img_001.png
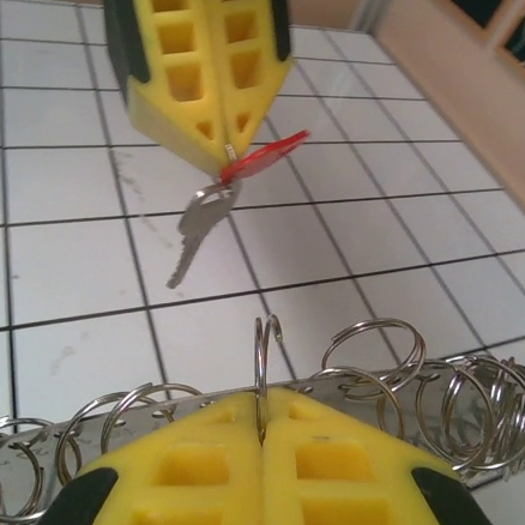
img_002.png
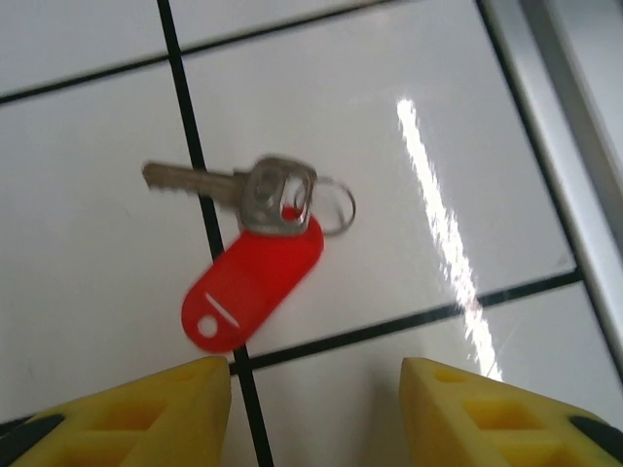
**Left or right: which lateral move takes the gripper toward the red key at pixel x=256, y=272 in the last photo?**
left

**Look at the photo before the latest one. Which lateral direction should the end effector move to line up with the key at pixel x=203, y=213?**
left

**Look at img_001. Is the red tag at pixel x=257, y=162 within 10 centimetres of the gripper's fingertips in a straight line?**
yep

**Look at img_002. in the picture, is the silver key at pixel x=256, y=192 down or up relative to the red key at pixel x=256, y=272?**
up

